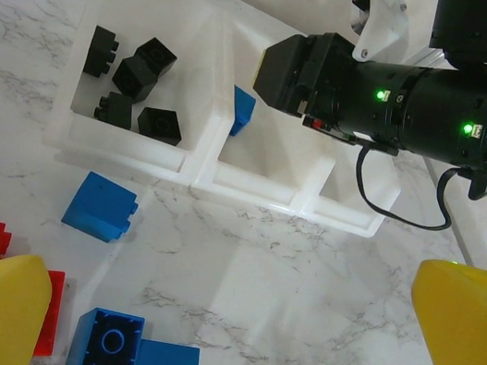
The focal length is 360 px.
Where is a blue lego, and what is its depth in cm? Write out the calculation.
Pixel: (102, 206)
Edges: (75, 195), (130, 224)
Size in the image = sqrt((130 - 75)^2 + (224 - 195)^2) = 62 px
Actual size: about 4.3 cm
Depth = focal length * actual size / size in the image = 360 * 4.3 / 62 = 25.0 cm
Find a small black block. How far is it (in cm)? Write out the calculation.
Pixel: (157, 124)
Edges: (139, 116), (179, 130)
Size in the image = sqrt((179 - 139)^2 + (130 - 116)^2) = 42 px
Actual size: about 3.8 cm
Depth = focal length * actual size / size in the image = 360 * 3.8 / 42 = 32.6 cm
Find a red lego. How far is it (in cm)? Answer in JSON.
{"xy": [44, 347], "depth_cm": 20.5}
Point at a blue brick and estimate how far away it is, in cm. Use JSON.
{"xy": [108, 336], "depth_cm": 21.3}
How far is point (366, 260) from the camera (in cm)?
44.4
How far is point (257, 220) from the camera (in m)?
0.373
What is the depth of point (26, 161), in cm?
26.9
